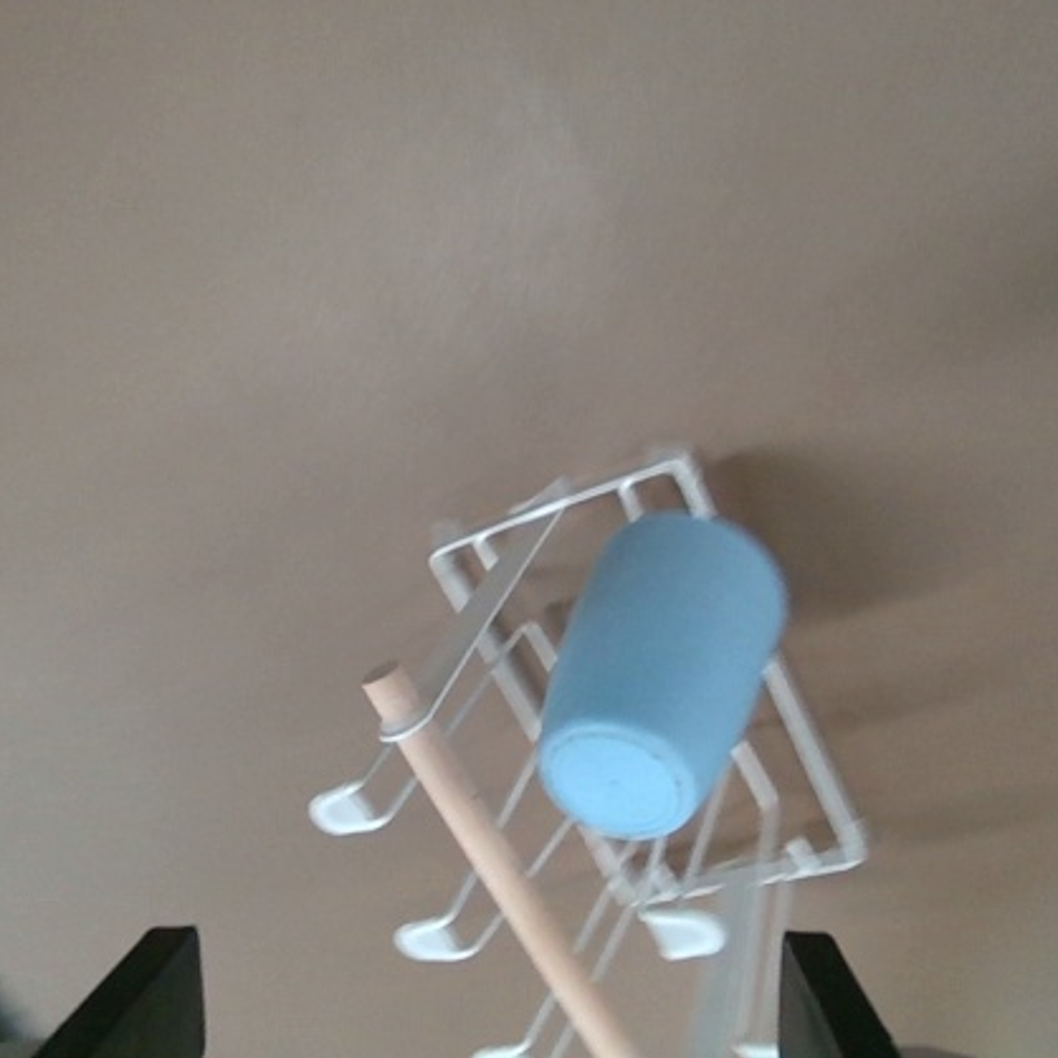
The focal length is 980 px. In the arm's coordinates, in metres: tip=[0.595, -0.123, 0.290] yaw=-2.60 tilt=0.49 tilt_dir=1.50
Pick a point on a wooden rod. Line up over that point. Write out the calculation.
Wooden rod: pixel (388, 689)
Going straight down, the gripper lands at: (730, 449)
Offset right in the image ≈ -0.079 m
Offset up in the image ≈ -0.027 m
Image right, in the arm's axes = (cos(yaw), sin(yaw)) = (cos(-2.60), sin(-2.60)) = (-0.857, -0.516)
Image up, in the arm's axes = (-sin(yaw), cos(yaw)) = (0.516, -0.857)
Move = offset right × image right + offset up × image up = -0.079 × (-0.857, -0.516) + (-0.027) × (0.516, -0.857) = (0.054, 0.064) m
New position = tip + move = (0.595, -0.123) + (0.054, 0.064) = (0.649, -0.059) m
Distance to move = √(0.054² + 0.064²) = 0.084 m
Lined up before moving (within 0.02 m)? 0.084 ≥ 0.02, so no
